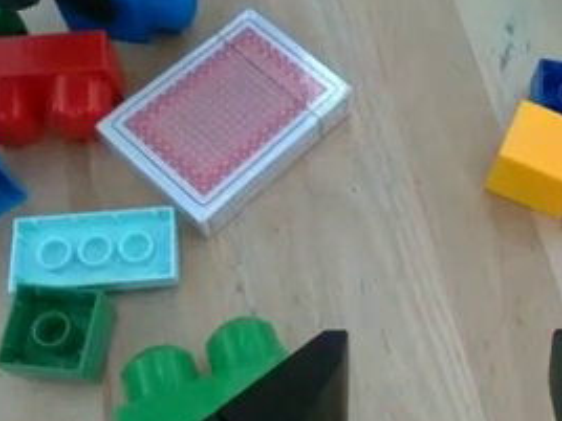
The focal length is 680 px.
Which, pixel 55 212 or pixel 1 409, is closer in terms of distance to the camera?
pixel 1 409

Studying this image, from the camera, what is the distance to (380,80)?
0.325 meters

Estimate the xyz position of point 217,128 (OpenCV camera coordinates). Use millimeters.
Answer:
(-26, -35, 298)

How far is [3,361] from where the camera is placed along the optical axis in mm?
257

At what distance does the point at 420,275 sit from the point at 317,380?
206mm

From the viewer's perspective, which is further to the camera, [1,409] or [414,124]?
[414,124]

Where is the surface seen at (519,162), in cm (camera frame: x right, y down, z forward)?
(9.7, -2.0, 26.8)

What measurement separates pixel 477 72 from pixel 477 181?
0.200ft

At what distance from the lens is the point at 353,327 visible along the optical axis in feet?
0.899

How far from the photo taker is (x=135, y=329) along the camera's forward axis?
280 mm

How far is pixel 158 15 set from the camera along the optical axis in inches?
12.85

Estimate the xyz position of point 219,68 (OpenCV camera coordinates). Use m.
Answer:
(-0.026, -0.063, 0.312)

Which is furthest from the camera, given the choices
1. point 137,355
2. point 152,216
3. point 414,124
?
point 414,124

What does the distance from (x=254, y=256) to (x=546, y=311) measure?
0.410 feet

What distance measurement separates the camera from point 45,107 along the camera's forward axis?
1.029 feet

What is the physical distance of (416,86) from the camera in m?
0.322

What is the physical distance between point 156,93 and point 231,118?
36 millimetres

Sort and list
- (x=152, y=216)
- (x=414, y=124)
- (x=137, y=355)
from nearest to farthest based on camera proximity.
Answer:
(x=137, y=355) < (x=152, y=216) < (x=414, y=124)

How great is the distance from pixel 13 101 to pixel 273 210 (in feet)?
0.382

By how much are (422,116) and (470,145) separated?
27 mm

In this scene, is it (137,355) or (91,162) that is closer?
(137,355)

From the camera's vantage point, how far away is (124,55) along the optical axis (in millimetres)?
340

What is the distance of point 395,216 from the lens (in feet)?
0.963
